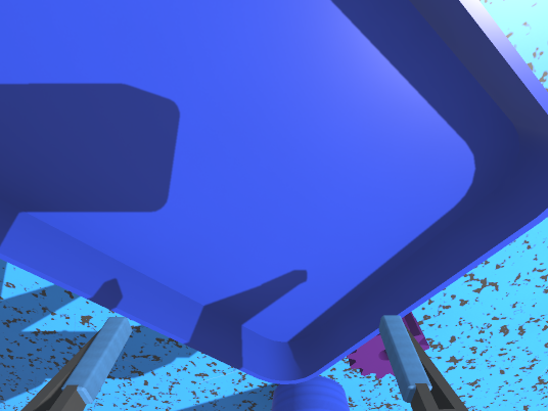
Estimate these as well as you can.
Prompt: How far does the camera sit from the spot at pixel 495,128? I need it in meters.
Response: 0.098

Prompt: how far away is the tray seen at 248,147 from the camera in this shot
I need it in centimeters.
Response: 10.5

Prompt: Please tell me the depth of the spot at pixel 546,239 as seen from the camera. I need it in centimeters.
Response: 12.1

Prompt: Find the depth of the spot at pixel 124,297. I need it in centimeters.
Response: 12.0

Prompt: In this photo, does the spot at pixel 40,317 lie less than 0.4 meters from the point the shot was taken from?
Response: yep

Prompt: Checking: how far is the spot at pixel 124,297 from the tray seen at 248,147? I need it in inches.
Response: 3.2

